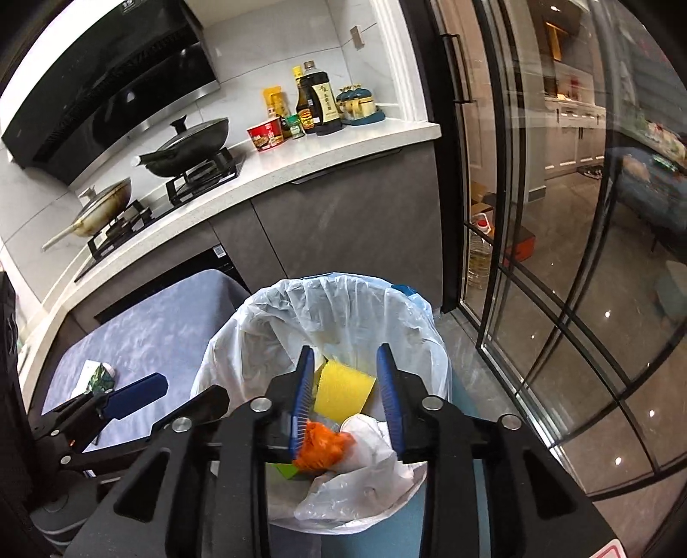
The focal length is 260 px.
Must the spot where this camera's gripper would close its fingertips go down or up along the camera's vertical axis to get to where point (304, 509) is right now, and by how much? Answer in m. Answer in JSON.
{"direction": "down", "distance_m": 0.109}

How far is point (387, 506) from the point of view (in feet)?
0.42

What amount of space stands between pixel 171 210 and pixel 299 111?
0.57 m

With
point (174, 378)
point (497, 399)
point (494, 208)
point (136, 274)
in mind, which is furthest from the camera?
point (497, 399)

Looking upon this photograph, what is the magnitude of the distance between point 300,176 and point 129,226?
590 mm

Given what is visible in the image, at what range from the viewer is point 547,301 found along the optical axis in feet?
1.72

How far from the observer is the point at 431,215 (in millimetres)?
765

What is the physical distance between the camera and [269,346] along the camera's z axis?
331mm

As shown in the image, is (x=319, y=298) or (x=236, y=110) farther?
(x=236, y=110)

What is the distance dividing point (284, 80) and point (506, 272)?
3.566 feet

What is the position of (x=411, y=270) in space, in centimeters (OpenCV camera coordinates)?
(22.6, -6.3, 88.0)

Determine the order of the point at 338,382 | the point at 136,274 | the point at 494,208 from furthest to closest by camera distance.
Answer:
the point at 494,208 → the point at 136,274 → the point at 338,382

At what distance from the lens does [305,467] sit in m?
0.26

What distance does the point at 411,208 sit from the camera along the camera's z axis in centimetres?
73.1

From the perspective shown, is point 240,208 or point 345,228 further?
point 345,228

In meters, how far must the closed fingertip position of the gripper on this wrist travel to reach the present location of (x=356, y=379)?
0.26

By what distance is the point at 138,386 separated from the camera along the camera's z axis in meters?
0.13

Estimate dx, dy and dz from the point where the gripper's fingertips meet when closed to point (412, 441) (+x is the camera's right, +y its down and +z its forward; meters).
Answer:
(0.018, 0.007, -0.063)

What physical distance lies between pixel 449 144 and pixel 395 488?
78.4 cm

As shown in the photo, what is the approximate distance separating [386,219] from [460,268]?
0.42 m

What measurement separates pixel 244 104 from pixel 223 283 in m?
0.90

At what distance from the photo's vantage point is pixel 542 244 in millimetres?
492

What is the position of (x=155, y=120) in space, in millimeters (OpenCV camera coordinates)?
(-783, -693, 719)

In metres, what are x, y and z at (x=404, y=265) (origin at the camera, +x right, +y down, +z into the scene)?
(0.194, -0.078, 0.854)

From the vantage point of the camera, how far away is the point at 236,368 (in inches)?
10.93

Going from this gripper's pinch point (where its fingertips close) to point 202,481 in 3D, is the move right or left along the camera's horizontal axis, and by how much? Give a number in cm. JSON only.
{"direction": "left", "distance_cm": 4.3}
